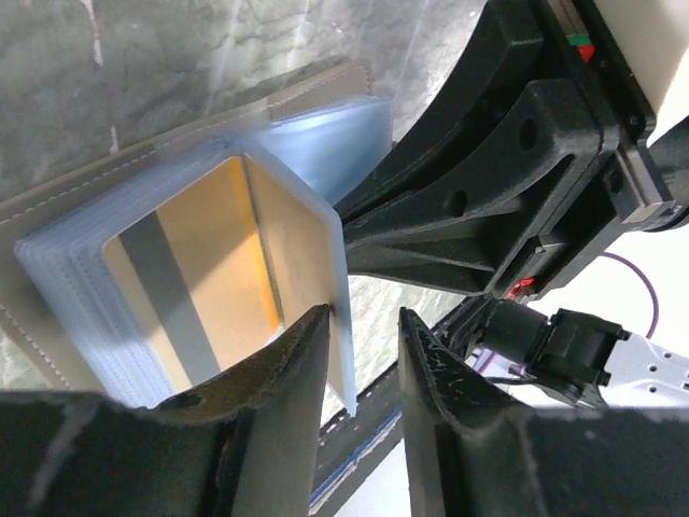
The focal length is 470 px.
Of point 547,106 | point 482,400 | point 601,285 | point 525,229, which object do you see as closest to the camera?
point 482,400

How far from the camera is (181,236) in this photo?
0.145 meters

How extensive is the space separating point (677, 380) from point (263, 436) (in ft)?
1.415

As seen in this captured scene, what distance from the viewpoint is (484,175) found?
13.1cm

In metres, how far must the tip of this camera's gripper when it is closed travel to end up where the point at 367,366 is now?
0.197

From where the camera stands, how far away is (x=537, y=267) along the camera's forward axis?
16.5 centimetres

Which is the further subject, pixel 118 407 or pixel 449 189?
pixel 449 189

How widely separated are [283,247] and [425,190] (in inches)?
2.05

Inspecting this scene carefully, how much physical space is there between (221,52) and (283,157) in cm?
4.0

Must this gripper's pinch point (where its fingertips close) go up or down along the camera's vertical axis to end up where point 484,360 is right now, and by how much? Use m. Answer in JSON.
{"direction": "down", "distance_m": 0.095}

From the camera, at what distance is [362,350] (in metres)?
0.319

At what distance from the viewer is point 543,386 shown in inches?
17.66

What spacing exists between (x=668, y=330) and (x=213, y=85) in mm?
750

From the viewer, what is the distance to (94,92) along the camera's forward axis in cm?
12.9

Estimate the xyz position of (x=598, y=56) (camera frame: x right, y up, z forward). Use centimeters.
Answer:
(6.8, 5.4, 11.9)

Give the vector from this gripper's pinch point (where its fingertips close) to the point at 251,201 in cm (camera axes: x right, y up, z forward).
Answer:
(-3.9, 3.8, 1.8)

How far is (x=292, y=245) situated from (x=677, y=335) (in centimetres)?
72.7

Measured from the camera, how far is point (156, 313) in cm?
14.5

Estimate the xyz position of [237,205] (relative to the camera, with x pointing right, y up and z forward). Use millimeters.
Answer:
(-36, 18, 163)

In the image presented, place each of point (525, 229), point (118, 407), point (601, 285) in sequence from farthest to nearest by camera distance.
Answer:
1. point (601, 285)
2. point (525, 229)
3. point (118, 407)

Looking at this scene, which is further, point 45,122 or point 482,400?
point 45,122

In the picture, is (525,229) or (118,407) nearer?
(118,407)

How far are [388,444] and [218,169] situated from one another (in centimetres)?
34.6

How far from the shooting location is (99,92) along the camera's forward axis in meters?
0.131

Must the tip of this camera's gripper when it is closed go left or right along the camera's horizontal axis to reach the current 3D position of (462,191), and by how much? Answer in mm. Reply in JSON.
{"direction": "right", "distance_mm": 30}

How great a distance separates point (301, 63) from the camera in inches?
7.09

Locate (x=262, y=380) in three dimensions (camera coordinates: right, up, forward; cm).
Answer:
(-1.5, -2.3, 8.8)
